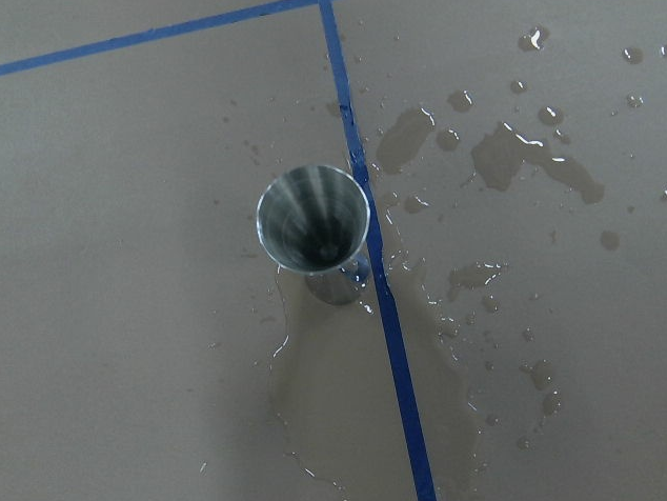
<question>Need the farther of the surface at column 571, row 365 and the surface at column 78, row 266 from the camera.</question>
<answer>The surface at column 78, row 266</answer>
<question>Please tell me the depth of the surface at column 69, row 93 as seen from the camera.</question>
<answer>0.368 metres</answer>
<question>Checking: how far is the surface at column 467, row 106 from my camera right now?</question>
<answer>0.334 metres</answer>
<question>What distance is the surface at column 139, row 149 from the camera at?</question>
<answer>0.350 metres</answer>
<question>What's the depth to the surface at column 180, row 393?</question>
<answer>0.305 metres</answer>
